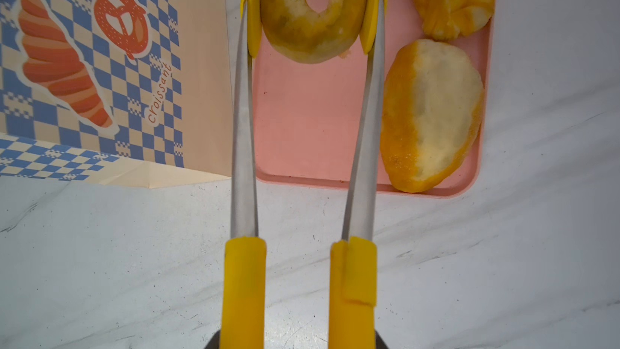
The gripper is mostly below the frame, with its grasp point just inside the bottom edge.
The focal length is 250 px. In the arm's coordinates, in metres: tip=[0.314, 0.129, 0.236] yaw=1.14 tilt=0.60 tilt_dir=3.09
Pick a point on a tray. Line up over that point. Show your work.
Tray: pixel (308, 129)
Where the gripper would land: (297, 343)
Gap right in the image ≈ -0.040 m (as if seen from straight overhead; perspective puts the point's pixel right of the landing spot)
Gap up in the image ≈ 0.151 m
Image right, in the arm's axes = (cos(yaw), sin(yaw)) = (cos(1.14), sin(1.14)) = (0.418, 0.909)
Image up, in the arm's axes = (-sin(yaw), cos(yaw)) = (-0.909, 0.418)
Move = gap right × image right + gap up × image up = -0.040 × (0.418, 0.909) + 0.151 × (-0.909, 0.418) = (-0.154, 0.027) m
New position = tip + move = (0.314, 0.129) + (-0.154, 0.027) = (0.160, 0.156) m
Distance to move = √((-0.154)² + 0.027²) = 0.156 m
Lined up before moving (within 0.02 m)? 0.156 ≥ 0.02, so no
